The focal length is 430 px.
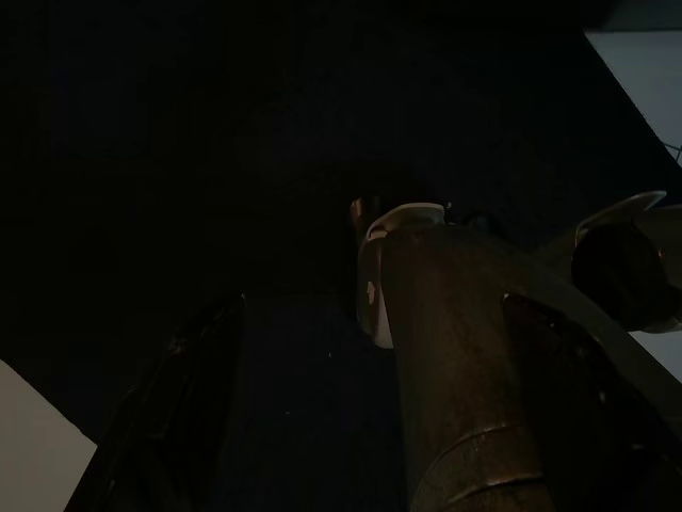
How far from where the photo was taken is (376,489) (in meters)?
0.65

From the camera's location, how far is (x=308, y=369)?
60.3cm

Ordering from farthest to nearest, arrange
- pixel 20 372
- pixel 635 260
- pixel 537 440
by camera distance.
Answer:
pixel 20 372, pixel 635 260, pixel 537 440

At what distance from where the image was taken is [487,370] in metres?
0.12

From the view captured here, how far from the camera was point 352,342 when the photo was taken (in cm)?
60.7

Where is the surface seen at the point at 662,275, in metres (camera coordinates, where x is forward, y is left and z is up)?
(0.284, -0.215, -0.015)

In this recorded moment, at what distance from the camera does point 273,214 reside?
1.882ft

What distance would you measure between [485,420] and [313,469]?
1.965ft

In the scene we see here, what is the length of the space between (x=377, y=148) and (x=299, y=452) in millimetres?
451

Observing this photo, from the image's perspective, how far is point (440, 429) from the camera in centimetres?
11.3

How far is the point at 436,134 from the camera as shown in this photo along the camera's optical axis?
1.955ft

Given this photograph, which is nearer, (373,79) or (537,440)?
(537,440)

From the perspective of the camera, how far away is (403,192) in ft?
1.97

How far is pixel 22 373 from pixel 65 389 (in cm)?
5.6

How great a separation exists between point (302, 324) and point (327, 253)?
0.10 m

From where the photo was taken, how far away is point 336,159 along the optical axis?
1.906 ft

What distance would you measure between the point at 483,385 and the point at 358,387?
0.53m

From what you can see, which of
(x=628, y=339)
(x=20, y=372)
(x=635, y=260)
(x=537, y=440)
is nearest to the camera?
(x=537, y=440)

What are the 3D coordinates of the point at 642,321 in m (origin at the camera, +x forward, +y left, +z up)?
(0.303, -0.215, -0.049)

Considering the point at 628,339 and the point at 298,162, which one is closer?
the point at 628,339

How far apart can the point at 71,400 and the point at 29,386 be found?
0.186 feet

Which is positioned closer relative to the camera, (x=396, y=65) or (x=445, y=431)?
(x=445, y=431)

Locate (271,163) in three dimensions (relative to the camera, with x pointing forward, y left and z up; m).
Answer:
(0.568, 0.095, 0.120)
